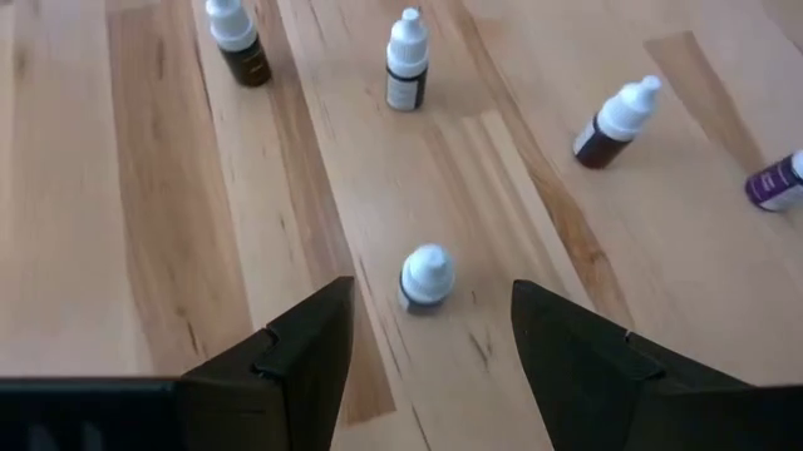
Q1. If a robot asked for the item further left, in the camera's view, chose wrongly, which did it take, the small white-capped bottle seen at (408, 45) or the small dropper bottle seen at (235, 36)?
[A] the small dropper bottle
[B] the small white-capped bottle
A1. [B]

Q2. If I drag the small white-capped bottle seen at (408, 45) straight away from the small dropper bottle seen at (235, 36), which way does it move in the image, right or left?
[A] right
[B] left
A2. [A]

